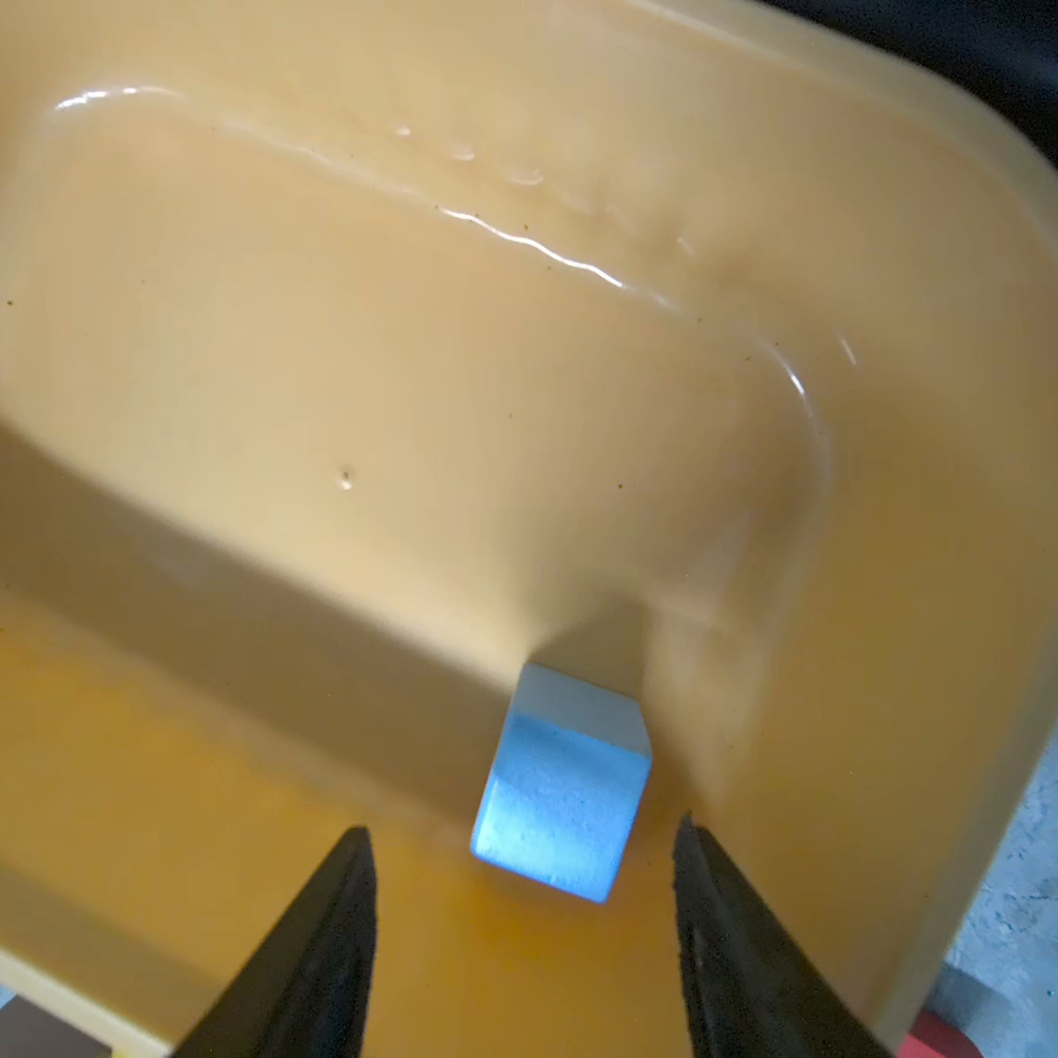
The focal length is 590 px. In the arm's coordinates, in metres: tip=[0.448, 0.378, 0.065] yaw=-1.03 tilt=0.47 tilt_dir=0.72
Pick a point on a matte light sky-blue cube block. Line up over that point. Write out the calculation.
Matte light sky-blue cube block: pixel (570, 769)
Going straight down, the gripper lands at: (525, 802)
Error right in the picture ~ 0.010 m
Error up in the picture ~ 0.007 m
Picture right, in the arm's axes = (cos(yaw), sin(yaw)) = (cos(-1.03), sin(-1.03)) = (0.515, -0.857)
Picture up, in the arm's axes = (-sin(yaw), cos(yaw)) = (0.857, 0.515)
Move = error right * picture right + error up * picture up = 0.010 * (0.515, -0.857) + 0.007 * (0.857, 0.515) = (0.011, -0.005) m
Goal = tip + move = (0.448, 0.378) + (0.011, -0.005) = (0.459, 0.373) m
Length of the move = sqrt(0.011**2 + (-0.005)**2) = 0.012 m
Lined up before the move (within 0.02 m)? 0.012 < 0.02, so yes
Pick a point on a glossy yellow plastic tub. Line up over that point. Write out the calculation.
Glossy yellow plastic tub: pixel (242, 368)
Going straight down, the gripper lands at: (525, 802)
Error right in the picture ~ -0.074 m
Error up in the picture ~ 0.087 m
Picture right, in the arm's axes = (cos(yaw), sin(yaw)) = (cos(-1.03), sin(-1.03)) = (0.515, -0.857)
Picture up, in the arm's axes = (-sin(yaw), cos(yaw)) = (0.857, 0.515)
Move = error right * picture right + error up * picture up = -0.074 * (0.515, -0.857) + 0.087 * (0.857, 0.515) = (0.036, 0.108) m
Goal = tip + move = (0.448, 0.378) + (0.036, 0.108) = (0.484, 0.486) m
Length of the move = sqrt(0.036**2 + 0.108**2) = 0.114 m
Lined up before the move (within 0.02 m)? 0.114 >= 0.02, so no
